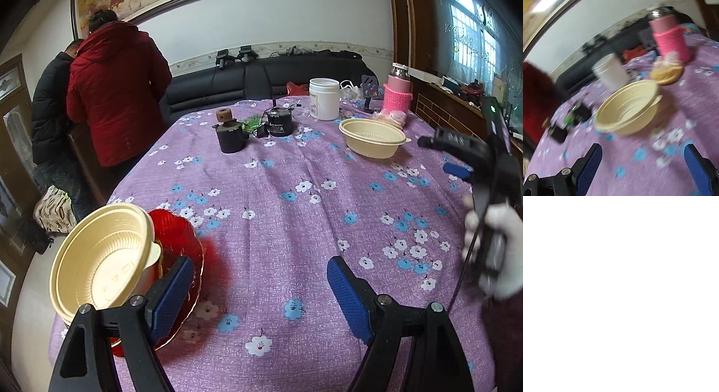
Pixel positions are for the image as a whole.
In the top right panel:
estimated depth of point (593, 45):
148 centimetres.
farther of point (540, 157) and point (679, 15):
Point (679, 15).
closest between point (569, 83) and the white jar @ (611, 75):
The white jar @ (611, 75).
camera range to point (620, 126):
21 centimetres.
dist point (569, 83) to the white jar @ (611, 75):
132 centimetres.
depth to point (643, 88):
29 centimetres.
